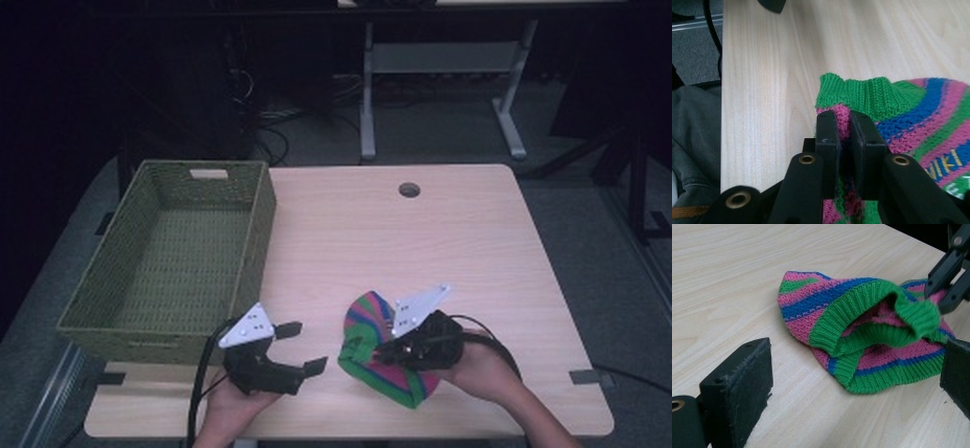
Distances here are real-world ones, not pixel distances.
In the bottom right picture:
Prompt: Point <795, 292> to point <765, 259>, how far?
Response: 11.5 centimeters

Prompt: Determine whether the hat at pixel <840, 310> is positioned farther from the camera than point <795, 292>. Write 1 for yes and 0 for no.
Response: 0

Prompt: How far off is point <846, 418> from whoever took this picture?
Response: 16.5 centimeters

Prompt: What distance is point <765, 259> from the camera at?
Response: 29.6 centimeters

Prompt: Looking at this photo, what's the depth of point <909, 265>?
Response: 36.5 centimeters

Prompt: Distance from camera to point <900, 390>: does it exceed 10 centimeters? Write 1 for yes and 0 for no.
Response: 1

